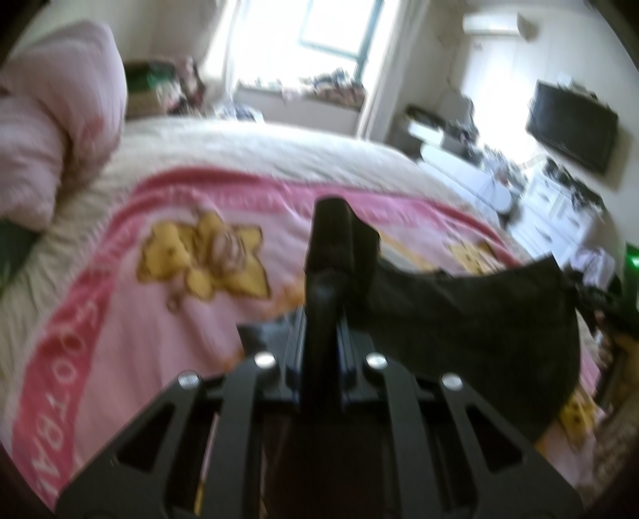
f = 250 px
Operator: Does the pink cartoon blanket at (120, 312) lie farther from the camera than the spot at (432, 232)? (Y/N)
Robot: N
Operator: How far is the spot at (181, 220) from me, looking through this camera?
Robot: 37.4 centimetres
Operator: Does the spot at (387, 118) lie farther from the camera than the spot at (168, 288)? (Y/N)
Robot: Y
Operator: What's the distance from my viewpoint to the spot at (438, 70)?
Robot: 203.5 centimetres
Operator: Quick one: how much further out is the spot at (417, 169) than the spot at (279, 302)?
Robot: 88.6 centimetres
